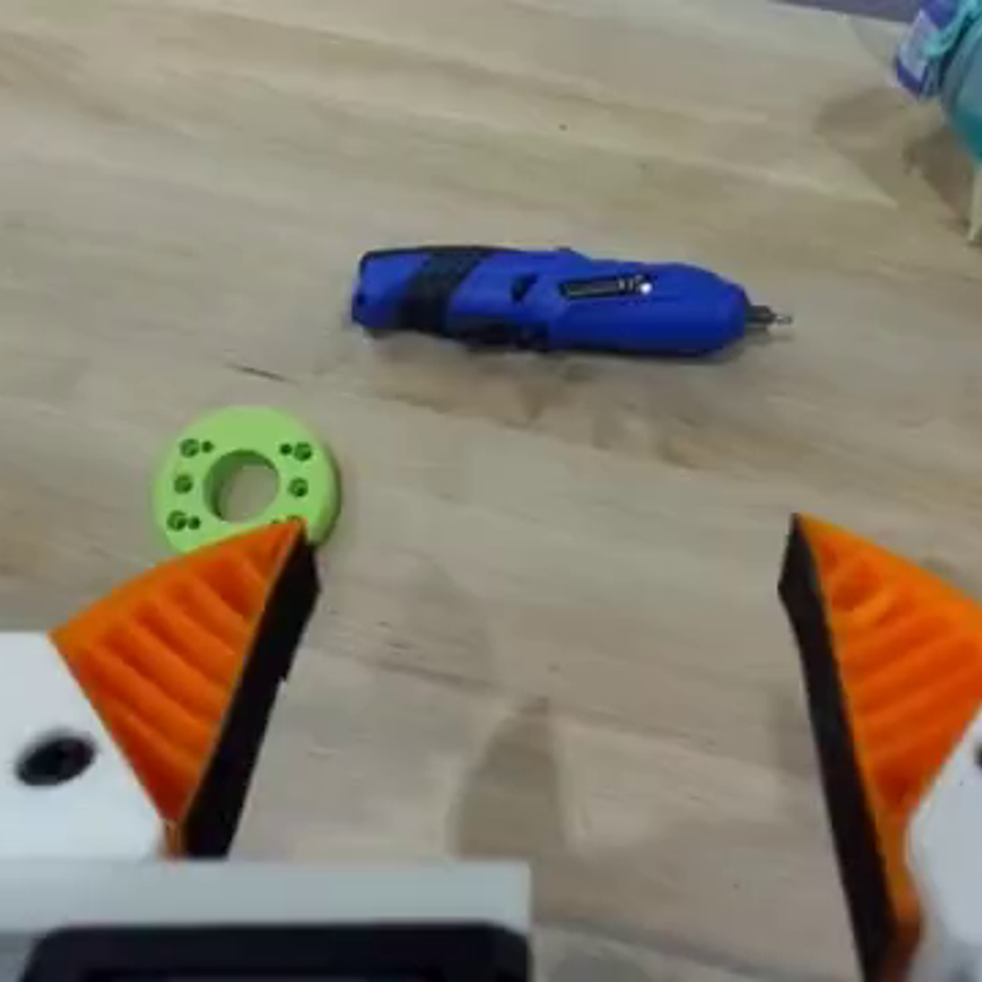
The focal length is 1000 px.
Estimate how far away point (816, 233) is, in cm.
56.3
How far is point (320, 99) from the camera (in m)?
0.604
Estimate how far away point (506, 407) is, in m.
0.531
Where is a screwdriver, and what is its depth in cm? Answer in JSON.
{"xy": [478, 295], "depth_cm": 50.9}
